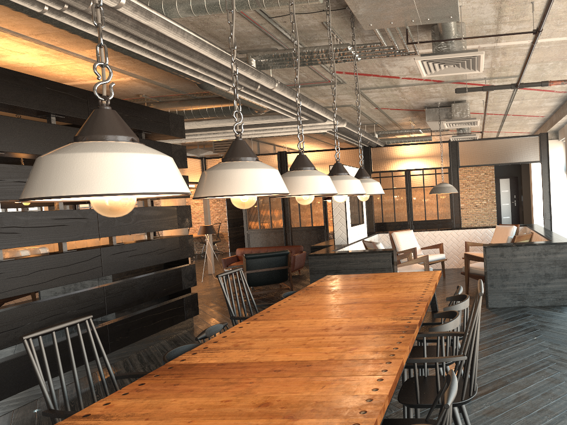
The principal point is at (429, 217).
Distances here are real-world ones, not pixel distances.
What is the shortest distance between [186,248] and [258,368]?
4.50m

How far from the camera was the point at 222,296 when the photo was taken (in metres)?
7.98

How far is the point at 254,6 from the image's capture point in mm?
3055

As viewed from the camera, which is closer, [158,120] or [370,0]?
[370,0]

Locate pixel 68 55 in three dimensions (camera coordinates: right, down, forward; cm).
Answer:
(-353, -158, 450)

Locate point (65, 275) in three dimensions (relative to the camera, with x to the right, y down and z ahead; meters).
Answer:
(-3.28, 0.53, 4.15)

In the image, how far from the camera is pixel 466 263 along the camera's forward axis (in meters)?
6.88

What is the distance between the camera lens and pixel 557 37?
4835 millimetres

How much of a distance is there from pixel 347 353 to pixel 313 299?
140 centimetres

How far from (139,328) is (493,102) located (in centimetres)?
617

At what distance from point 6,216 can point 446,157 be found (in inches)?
302

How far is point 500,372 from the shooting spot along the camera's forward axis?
3889 mm

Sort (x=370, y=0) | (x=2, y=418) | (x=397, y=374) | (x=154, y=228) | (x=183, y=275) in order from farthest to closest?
(x=183, y=275) → (x=154, y=228) → (x=2, y=418) → (x=370, y=0) → (x=397, y=374)

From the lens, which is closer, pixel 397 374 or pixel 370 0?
pixel 397 374

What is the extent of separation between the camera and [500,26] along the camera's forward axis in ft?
14.4

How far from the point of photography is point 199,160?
10.6m

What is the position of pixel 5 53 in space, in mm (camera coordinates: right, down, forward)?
(-4029, -1548, 4368)

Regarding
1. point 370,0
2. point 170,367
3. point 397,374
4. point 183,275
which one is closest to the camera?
point 397,374

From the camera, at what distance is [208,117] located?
20.4 ft

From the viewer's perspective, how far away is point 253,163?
1766mm

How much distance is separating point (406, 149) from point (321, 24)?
6.22 metres

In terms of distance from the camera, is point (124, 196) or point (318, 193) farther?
point (318, 193)

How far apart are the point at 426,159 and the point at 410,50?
17.5 ft
